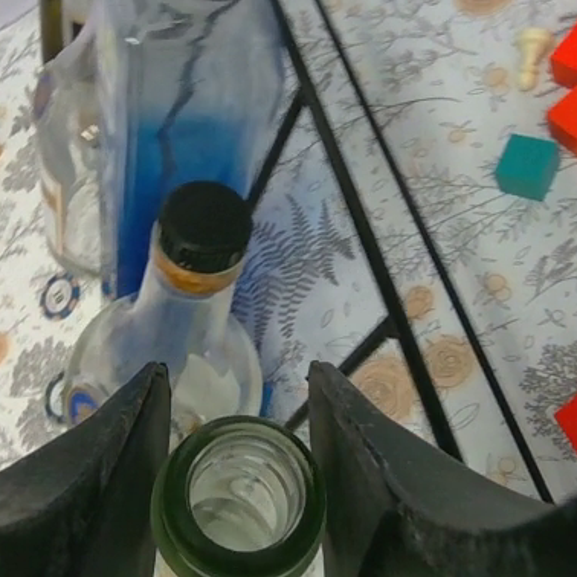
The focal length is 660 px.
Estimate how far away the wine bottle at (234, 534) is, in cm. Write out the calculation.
Physical span ~ 2.9 cm
Edges: (152, 532), (321, 538)
Span in pixels = sqrt((321 - 152)**2 + (538 - 532)**2) = 169 px
Distance from the camera = focal length * physical span / span in pixels = 660 * 2.9 / 169 = 11.3 cm
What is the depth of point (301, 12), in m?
0.487
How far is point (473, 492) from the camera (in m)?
0.075
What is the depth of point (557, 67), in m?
0.362
